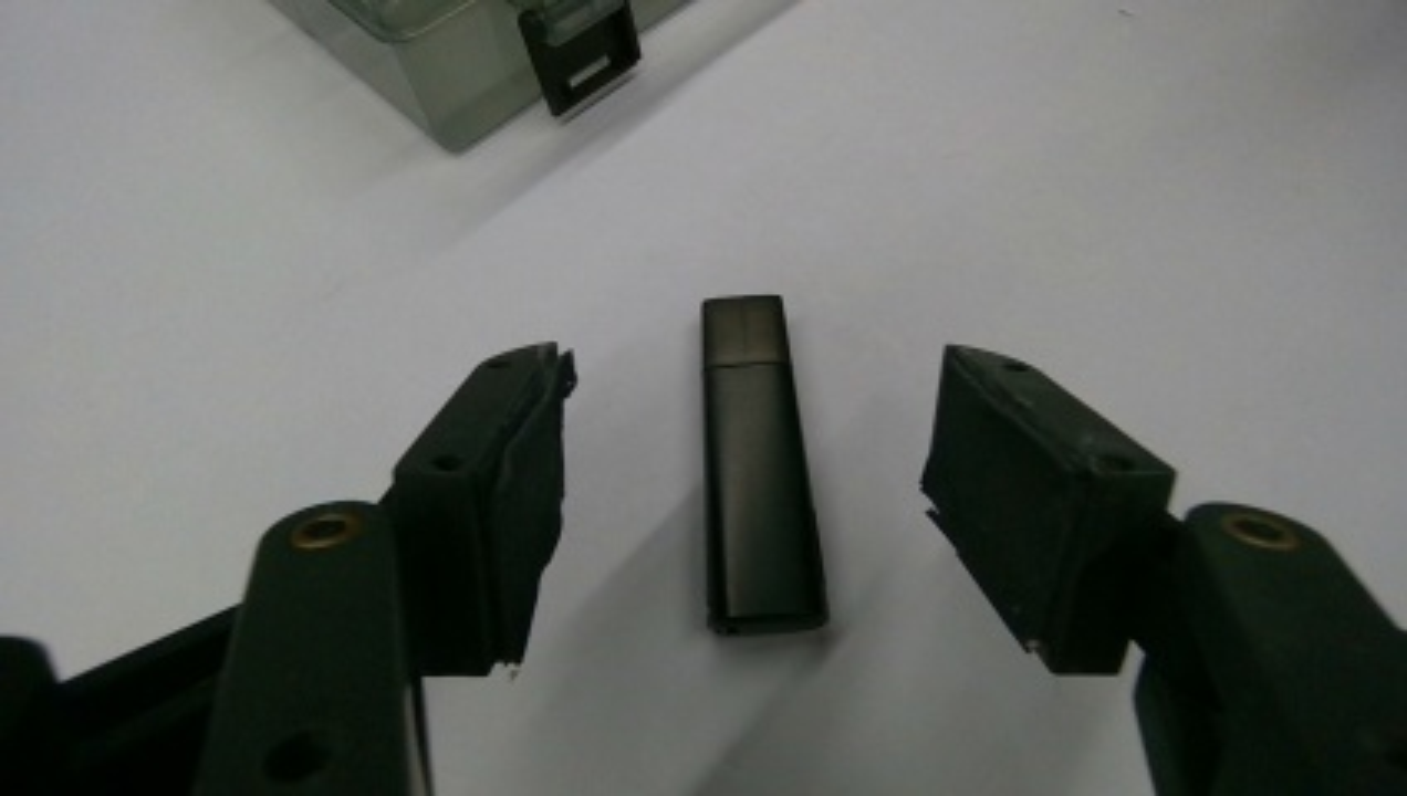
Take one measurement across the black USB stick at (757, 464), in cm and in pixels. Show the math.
True span ≈ 1.7 cm
Edges: (704, 466), (804, 464)
Span in the image = √((804 - 704)² + (466 - 464)²) = 100 px
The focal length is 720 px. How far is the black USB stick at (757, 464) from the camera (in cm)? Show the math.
Distance from the camera = focal length · true span / span in the image = 720 · 1.7 / 100 = 12.2 cm
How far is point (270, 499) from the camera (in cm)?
13.1
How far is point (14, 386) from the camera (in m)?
0.146
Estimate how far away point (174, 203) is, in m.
0.169
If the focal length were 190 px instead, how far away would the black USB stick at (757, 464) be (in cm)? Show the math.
Distance from the camera = focal length · true span / span in the image = 190 · 1.7 / 100 = 3.2 cm
